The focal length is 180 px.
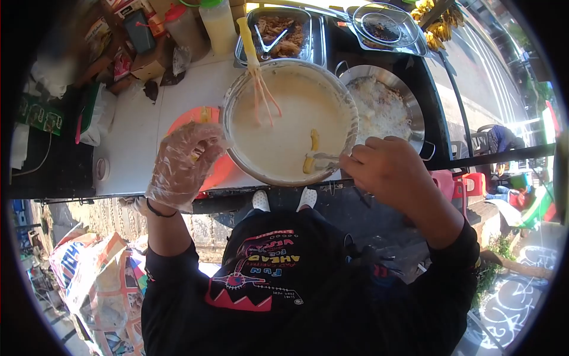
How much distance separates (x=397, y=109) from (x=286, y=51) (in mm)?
515

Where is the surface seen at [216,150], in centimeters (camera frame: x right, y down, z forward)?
(-11.1, -4.0, 25.0)

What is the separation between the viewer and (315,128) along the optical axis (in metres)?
0.416

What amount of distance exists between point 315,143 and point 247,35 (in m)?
0.295

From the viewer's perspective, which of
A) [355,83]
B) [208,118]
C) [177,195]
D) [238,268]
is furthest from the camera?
[355,83]

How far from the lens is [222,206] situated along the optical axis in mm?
1009

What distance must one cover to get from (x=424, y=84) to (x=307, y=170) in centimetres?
76.0

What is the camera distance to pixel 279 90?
404 millimetres

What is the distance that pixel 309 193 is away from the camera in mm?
1411

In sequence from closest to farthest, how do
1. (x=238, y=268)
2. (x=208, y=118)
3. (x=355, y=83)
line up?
(x=238, y=268) < (x=208, y=118) < (x=355, y=83)

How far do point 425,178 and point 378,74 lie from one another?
53.9cm

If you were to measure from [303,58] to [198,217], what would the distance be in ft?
4.623

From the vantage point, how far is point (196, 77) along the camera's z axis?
44.2 cm

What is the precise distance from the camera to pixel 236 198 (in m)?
1.086

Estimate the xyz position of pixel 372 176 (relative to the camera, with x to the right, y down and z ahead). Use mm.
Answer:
(105, -3, 219)

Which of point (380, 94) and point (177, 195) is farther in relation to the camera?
point (380, 94)

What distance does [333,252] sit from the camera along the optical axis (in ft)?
1.038

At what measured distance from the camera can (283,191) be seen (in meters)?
1.433

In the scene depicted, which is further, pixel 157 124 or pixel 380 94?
pixel 380 94

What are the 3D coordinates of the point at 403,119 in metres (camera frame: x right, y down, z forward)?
(0.480, -0.252, 0.646)

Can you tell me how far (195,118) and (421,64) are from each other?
3.216ft

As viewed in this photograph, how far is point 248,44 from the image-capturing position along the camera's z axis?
0.984 ft
